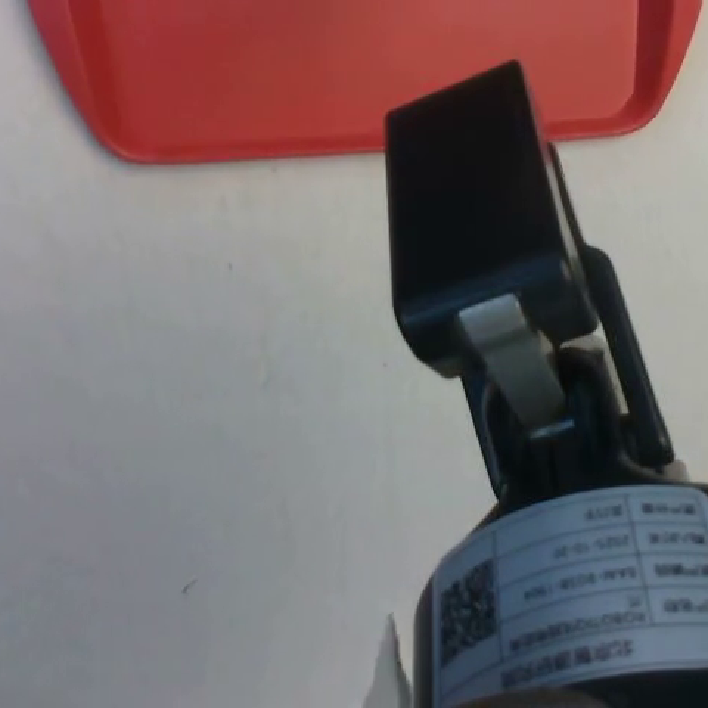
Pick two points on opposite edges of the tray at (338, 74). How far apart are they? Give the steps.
Actual span ≈ 36.5 cm
Edges: (62, 81), (673, 81)
Apparent span = 673 − 62 = 611 px
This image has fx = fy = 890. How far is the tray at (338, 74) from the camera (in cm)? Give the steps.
Distance from the camera = focal length × actual span ÷ apparent span = 890 × 36.5 ÷ 611 = 53.2 cm
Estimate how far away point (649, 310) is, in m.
0.64
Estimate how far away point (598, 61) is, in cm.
57.1
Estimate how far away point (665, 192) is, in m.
0.61
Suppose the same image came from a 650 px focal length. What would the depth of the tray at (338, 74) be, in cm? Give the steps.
Distance from the camera = focal length × actual span ÷ apparent span = 650 × 36.5 ÷ 611 = 38.8 cm
